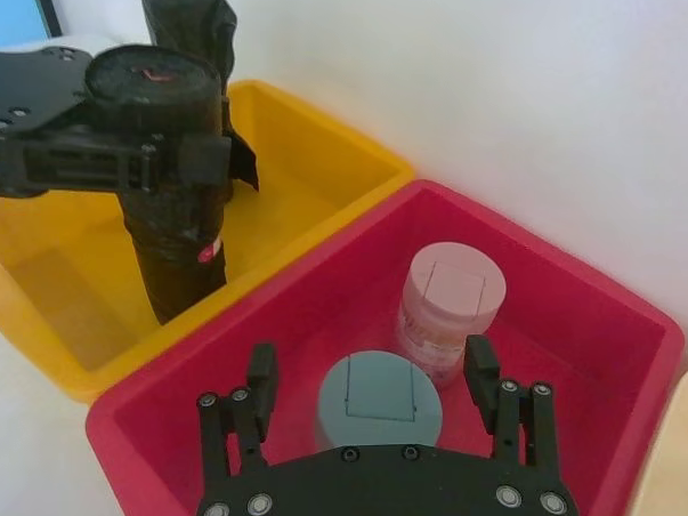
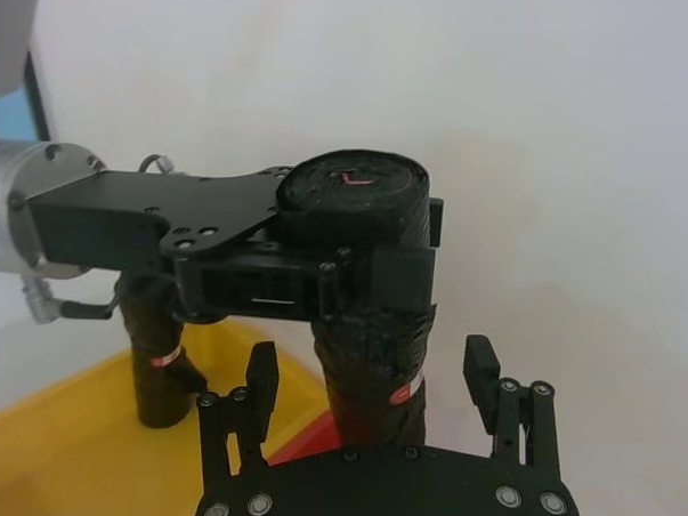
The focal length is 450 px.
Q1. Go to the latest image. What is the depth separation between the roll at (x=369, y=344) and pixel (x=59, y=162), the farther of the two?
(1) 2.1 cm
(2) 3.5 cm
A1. (2)

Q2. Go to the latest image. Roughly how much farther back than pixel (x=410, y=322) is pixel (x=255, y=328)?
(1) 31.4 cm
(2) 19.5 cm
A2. (1)

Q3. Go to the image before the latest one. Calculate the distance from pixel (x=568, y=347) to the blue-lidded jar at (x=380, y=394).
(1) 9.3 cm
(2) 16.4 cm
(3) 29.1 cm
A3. (2)

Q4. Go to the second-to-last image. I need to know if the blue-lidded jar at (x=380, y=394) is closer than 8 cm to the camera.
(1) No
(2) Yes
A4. (1)

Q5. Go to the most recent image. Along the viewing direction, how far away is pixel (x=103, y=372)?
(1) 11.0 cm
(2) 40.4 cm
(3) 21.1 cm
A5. (2)

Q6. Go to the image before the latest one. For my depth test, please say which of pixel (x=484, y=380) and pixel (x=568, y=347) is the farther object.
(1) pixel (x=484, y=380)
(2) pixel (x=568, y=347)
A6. (2)

